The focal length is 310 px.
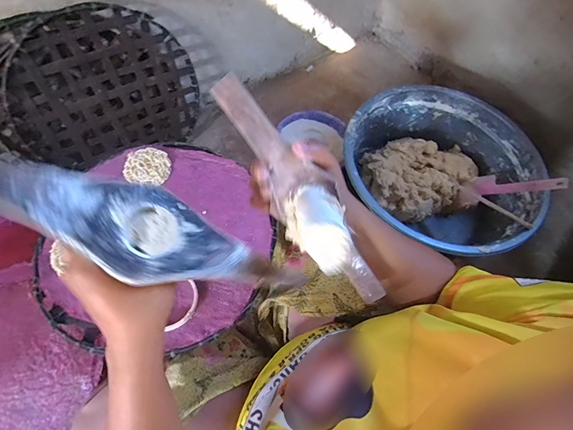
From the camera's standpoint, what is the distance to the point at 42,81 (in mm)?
550

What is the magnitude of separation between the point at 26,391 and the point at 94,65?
616 millimetres

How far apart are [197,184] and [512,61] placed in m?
0.84

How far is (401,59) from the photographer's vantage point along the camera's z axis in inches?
39.66

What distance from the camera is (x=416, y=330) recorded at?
0.28m

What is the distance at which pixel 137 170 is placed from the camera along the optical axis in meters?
0.54

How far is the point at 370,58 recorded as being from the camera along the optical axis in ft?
3.35

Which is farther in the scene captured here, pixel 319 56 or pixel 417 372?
pixel 319 56

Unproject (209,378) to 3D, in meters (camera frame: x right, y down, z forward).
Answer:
(-0.121, 0.255, 0.483)

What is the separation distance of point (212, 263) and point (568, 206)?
84.8 centimetres

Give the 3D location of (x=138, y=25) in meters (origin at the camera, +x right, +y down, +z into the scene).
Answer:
(-0.275, -0.353, 0.577)

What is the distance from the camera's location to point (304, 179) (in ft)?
0.95

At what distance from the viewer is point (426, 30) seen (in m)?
0.90

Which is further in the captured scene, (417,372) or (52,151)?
(52,151)

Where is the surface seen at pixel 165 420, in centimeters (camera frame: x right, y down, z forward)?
(-10.1, 17.1, 25.7)

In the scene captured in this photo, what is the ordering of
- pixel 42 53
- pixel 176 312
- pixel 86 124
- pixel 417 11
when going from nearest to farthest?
pixel 176 312, pixel 42 53, pixel 86 124, pixel 417 11

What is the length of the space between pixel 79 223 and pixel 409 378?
27.1 centimetres

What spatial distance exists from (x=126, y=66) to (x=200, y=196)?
1.072 ft

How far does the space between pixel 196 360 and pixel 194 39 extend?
0.66 m

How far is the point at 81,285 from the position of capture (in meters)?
0.21

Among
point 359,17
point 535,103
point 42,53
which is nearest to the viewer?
point 42,53

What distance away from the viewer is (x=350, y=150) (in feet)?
2.10

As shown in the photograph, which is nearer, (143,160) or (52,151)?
(143,160)
